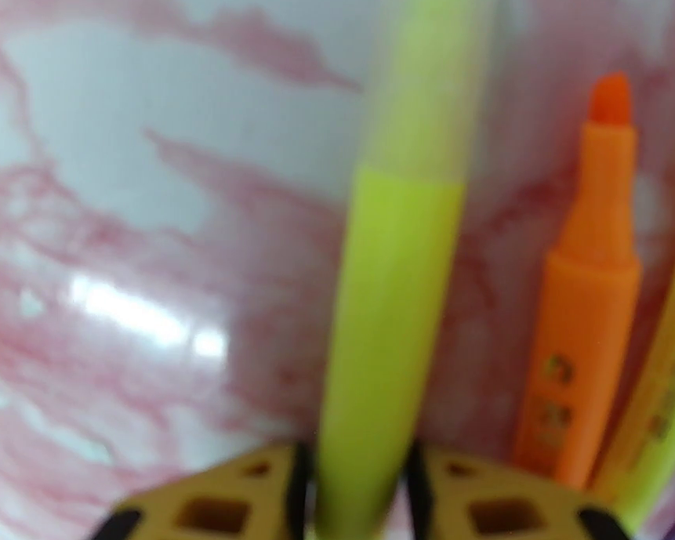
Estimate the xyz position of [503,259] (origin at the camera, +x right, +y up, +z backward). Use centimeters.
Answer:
(2.6, 0.1, -7.9)

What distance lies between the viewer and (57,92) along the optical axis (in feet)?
0.253

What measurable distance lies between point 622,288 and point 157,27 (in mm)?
79

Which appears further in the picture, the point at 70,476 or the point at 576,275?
the point at 70,476

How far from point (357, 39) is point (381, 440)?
0.061 meters

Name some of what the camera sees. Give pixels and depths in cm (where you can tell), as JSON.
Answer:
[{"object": "yellow pen", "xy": [393, 271], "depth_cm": 7.0}, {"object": "clear cap", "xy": [440, 45]}, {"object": "orange pen", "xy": [587, 302], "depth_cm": 6.8}, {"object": "pink marbled table", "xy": [87, 146], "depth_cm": 8.0}]

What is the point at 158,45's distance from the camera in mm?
73

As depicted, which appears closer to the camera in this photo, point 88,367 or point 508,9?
point 508,9

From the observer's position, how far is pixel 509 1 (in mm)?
65

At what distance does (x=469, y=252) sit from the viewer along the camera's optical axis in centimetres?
7.9

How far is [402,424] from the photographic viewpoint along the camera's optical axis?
8.0 centimetres

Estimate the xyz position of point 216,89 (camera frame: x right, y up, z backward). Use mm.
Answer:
(-18, 27, -74)

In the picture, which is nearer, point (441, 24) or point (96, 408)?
point (441, 24)

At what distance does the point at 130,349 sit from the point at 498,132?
0.247 ft

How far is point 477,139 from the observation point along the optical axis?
73 millimetres

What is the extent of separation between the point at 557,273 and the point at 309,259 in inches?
1.50

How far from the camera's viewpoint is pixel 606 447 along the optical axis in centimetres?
8.8

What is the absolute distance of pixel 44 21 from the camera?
0.073 meters
